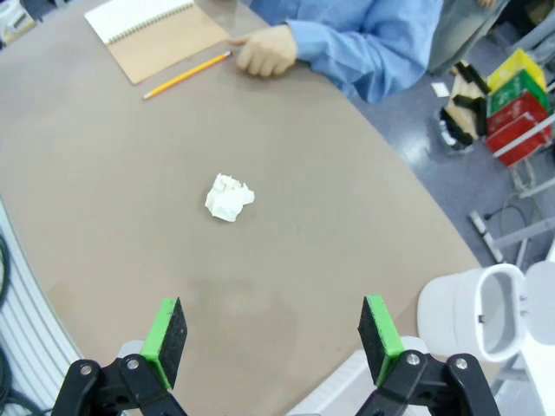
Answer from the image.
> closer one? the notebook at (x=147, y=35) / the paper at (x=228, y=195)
The paper.
